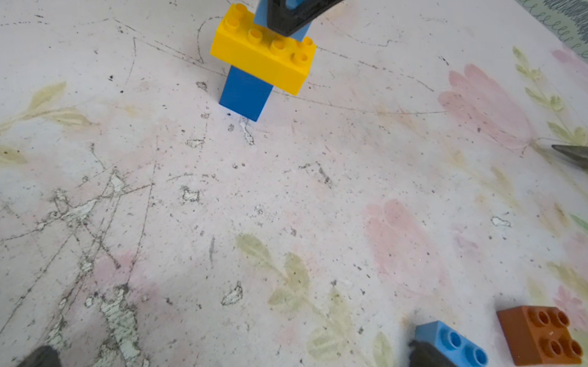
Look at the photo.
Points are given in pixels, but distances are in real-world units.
The distance separating the spot at pixel 4,238 and the spot at pixel 223,82 is roughly 0.176 m.
Relative to the camera, the spot at pixel 4,238 sits at a depth of 0.164 m.
Of the spot at pixel 223,82 and the spot at pixel 300,308, the one nearer the lens is the spot at pixel 300,308.
The spot at pixel 95,229 has a depth from the camera of 0.186 m.
The straight-line distance between the spot at pixel 304,100 and the spot at pixel 378,346 is 0.176 m.
The depth of the spot at pixel 304,100 is 0.299 m.
